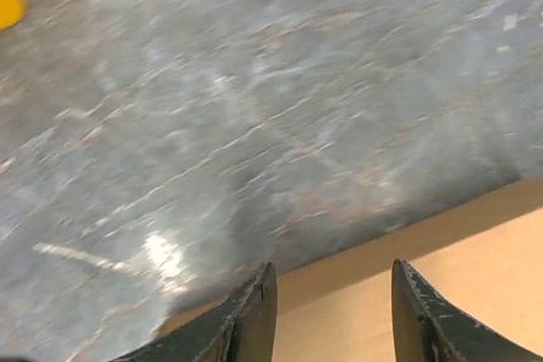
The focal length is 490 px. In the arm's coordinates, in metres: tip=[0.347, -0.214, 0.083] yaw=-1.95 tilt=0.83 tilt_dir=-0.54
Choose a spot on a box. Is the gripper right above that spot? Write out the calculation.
Box: pixel (531, 256)
Going straight down, the gripper lands at: (307, 248)
Offset right in the picture ~ 0.079 m
Offset up in the picture ~ 0.000 m
Picture right, in the arm's axes = (cos(yaw), sin(yaw)) = (cos(-1.95), sin(-1.95)) = (-0.370, -0.929)
Picture up, in the arm's axes = (-sin(yaw), cos(yaw)) = (0.929, -0.370)
Move = offset right * picture right + offset up * picture up = 0.079 * (-0.370, -0.929) + 0.000 * (0.929, -0.370) = (-0.029, -0.073) m
Target = tip + move = (0.347, -0.214) + (-0.029, -0.073) = (0.318, -0.287) m
Length of the move = sqrt((-0.029)**2 + (-0.073)**2) = 0.079 m
Lined up (within 0.02 m)? 0.079 >= 0.02, so no
